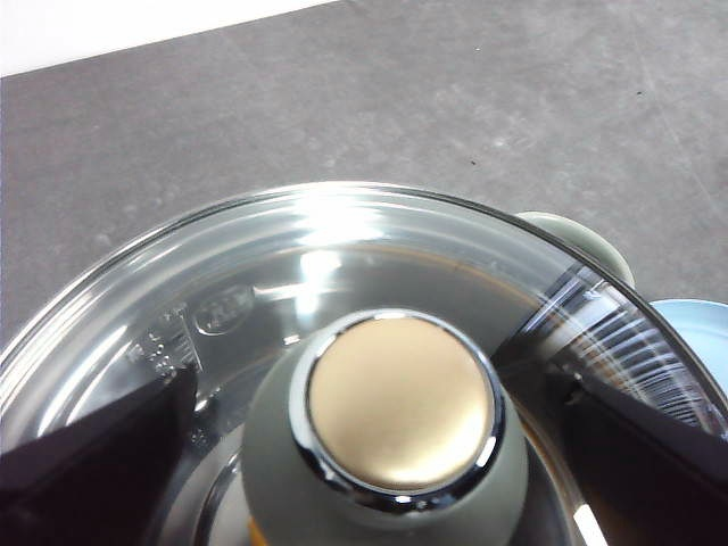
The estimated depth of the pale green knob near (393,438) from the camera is 10.5 centimeters.
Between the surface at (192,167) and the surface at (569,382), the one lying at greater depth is the surface at (192,167).
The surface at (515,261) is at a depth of 21.7 centimeters.
